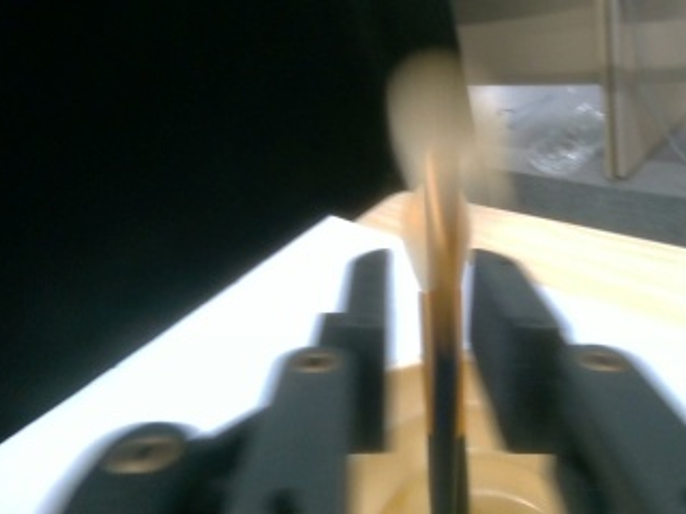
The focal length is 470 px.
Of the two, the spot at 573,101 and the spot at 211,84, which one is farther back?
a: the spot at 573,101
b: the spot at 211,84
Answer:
a
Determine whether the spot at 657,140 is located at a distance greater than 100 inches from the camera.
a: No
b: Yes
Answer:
a
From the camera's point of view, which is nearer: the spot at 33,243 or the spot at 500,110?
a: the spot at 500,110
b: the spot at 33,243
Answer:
b
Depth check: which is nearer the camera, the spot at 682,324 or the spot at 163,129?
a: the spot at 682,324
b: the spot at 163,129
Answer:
a
